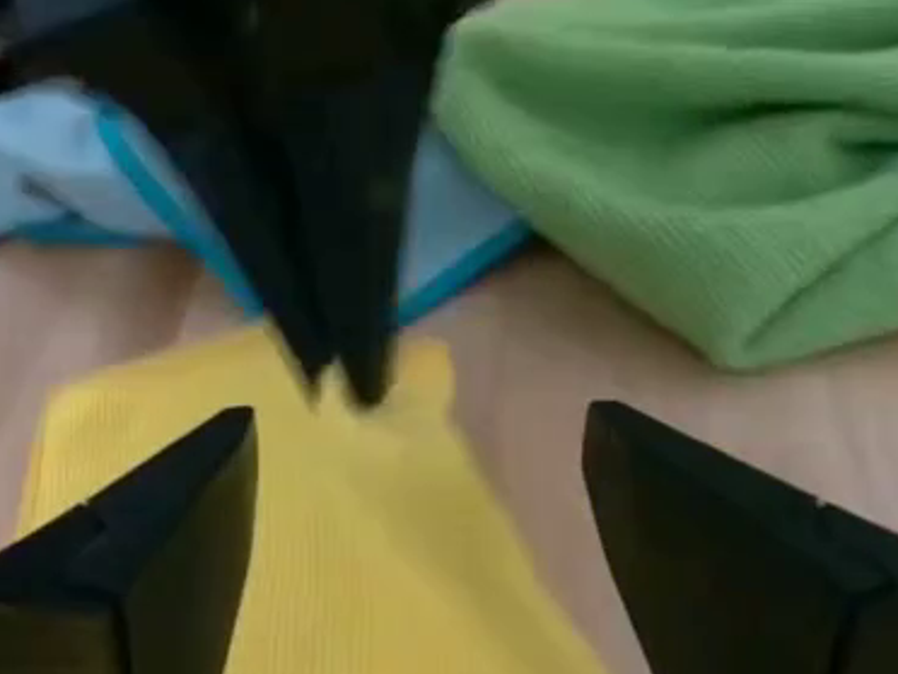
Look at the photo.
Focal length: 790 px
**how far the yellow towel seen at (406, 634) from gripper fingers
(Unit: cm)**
7.0cm

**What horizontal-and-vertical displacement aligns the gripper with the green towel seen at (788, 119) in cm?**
Right 9.7cm, up 3.1cm

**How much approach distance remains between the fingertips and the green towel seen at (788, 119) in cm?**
9.7cm

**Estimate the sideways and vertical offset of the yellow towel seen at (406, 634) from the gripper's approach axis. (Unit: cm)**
Right 0.2cm, down 6.4cm

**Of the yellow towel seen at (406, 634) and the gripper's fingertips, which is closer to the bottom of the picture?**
The yellow towel seen at (406, 634)

